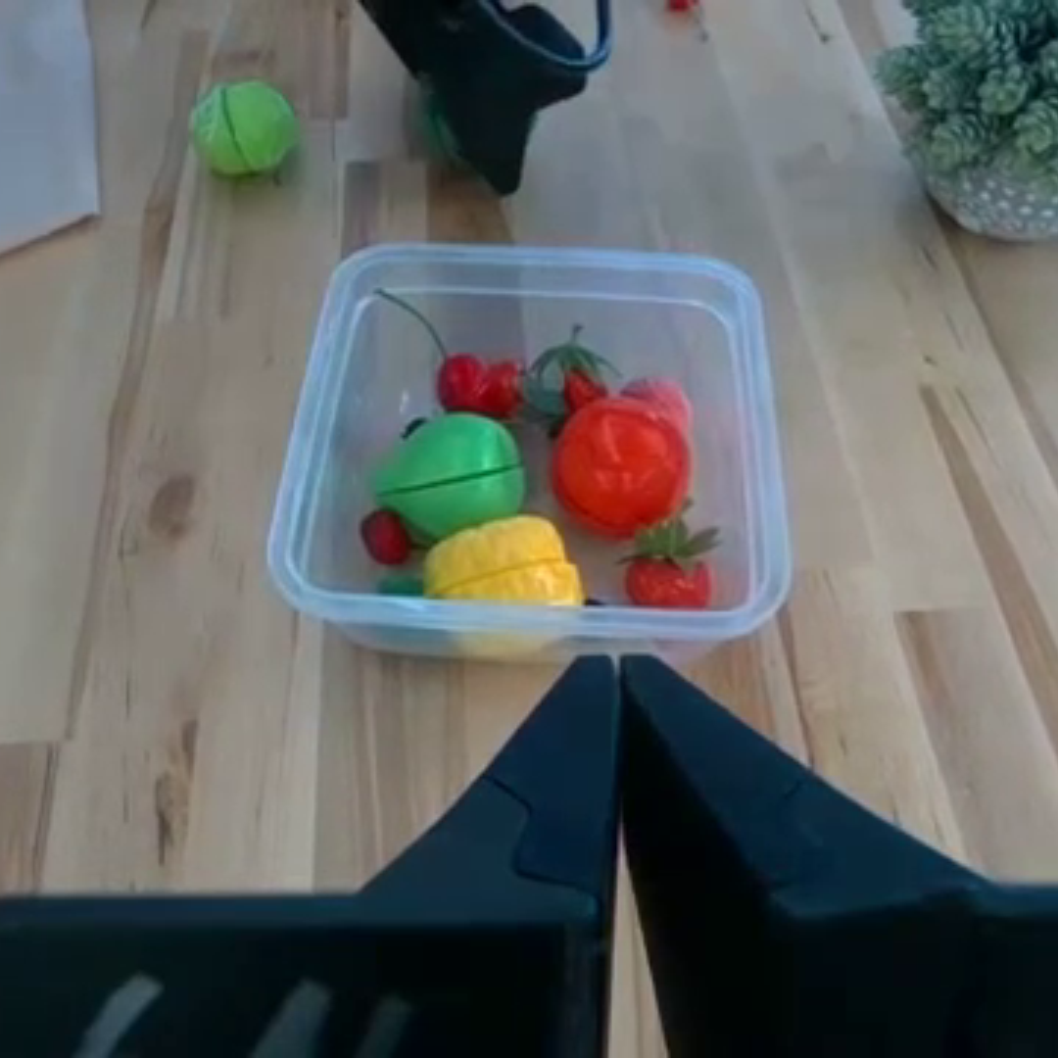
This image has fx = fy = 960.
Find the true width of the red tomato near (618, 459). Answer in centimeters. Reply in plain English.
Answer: The physical width of the red tomato near (618, 459) comes out to 5.2 cm.
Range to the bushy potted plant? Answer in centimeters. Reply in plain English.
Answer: The depth at the bushy potted plant is 40.1 cm.
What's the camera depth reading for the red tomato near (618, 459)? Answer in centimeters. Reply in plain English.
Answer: Judging by eye, the red tomato near (618, 459) is 36.1 cm from the camera.
